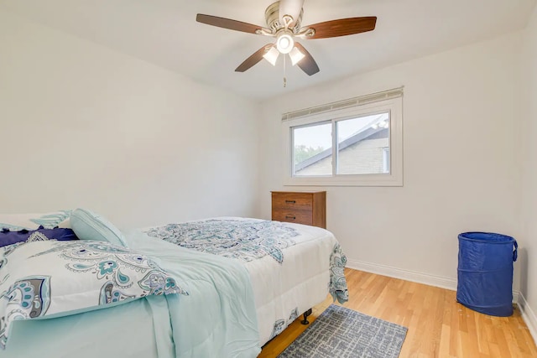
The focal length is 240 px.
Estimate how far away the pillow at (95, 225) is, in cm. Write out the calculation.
Edge pixels: (70, 227), (124, 236)
Actual size ≈ 28.6 cm
Size in pixels = √((124 - 70)² + (236 - 227)²) = 55 px
Distance from the camera = focal length × actual size / size in pixels = 240 × 28.6 / 55 = 124.8 cm
